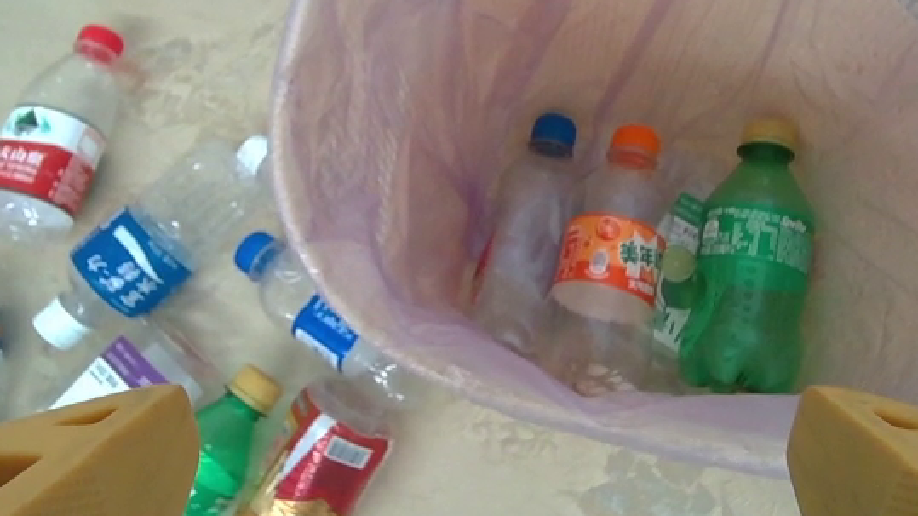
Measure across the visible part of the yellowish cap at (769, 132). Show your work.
Real size ≈ 2.9 cm
Opposite edges: (744, 128), (796, 137)
Size in the image = √((796 − 744)² + (137 − 128)²) = 53 px
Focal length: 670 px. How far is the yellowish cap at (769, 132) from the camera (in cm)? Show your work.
Depth = focal length × real size ÷ size in the image = 670 × 2.9 ÷ 53 = 36.7 cm
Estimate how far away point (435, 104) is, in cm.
30.5
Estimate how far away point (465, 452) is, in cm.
42.0
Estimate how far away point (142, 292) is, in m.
0.424
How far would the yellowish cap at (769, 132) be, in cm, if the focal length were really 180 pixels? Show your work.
Depth = focal length × real size ÷ size in the image = 180 × 2.9 ÷ 53 = 9.8 cm
